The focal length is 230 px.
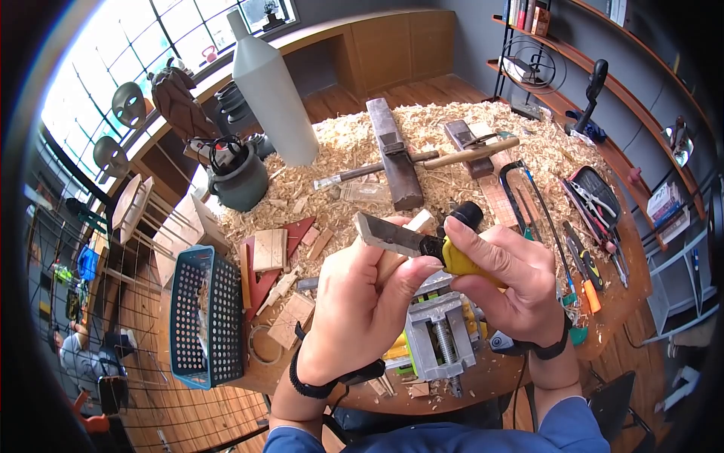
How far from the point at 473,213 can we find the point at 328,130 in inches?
18.53

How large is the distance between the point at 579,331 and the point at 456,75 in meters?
2.586

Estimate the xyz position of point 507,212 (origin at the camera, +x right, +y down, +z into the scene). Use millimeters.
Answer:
(289, -46, 444)

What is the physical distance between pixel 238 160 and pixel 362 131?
32.9cm

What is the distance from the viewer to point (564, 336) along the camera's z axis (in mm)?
172

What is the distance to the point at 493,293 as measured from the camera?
16.2 cm

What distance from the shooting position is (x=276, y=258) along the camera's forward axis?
0.453 meters

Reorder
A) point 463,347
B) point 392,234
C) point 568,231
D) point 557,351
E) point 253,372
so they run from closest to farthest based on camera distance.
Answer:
point 392,234 < point 557,351 < point 463,347 < point 253,372 < point 568,231

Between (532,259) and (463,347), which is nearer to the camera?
(532,259)

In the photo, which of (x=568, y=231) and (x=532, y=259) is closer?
(x=532, y=259)

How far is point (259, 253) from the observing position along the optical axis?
465 mm

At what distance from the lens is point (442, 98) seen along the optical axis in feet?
6.237

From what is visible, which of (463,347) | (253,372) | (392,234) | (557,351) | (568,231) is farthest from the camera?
(568,231)

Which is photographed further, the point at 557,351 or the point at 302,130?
the point at 302,130

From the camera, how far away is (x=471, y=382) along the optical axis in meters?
0.337

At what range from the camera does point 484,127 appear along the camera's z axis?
1.880ft

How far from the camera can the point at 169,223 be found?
1.448ft

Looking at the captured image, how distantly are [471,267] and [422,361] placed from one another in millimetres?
194

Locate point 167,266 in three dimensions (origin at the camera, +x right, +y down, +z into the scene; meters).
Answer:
(-0.502, 0.080, 0.386)

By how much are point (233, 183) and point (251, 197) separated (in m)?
0.074

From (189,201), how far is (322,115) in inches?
70.53

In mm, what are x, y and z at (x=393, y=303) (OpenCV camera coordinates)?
(13, 48, 154)

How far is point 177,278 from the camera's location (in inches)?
14.01
